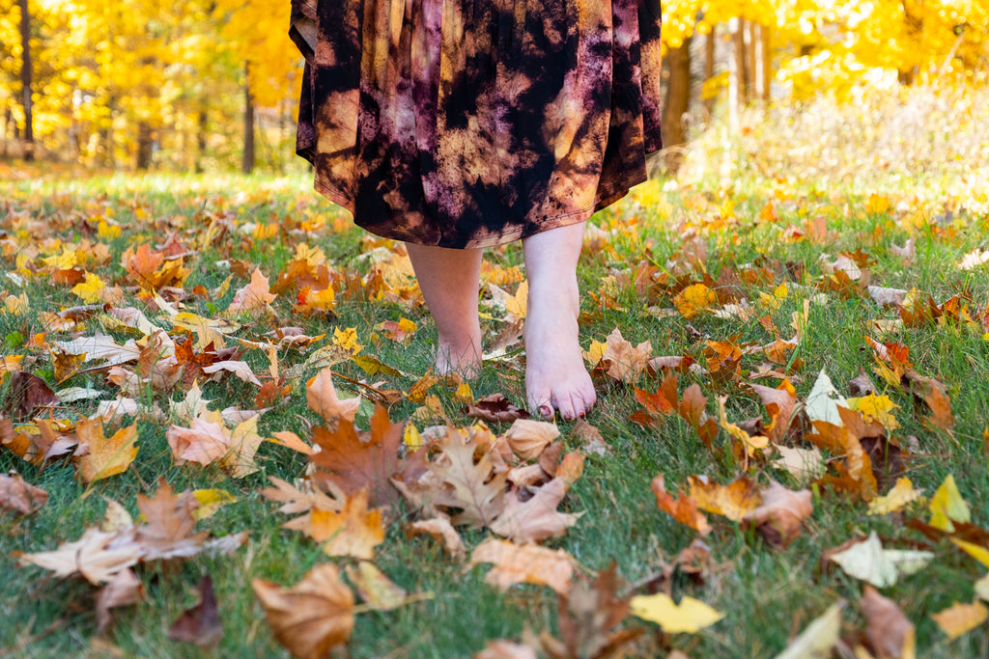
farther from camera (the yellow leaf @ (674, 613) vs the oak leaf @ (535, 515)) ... the oak leaf
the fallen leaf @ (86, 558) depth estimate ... 1.07 metres
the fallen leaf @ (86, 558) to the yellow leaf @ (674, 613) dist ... 0.59 metres
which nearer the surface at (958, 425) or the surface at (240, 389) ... the surface at (958, 425)
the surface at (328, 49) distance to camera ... 1.70 metres
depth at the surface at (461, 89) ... 1.65 metres
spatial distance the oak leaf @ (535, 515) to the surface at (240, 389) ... 0.68 metres
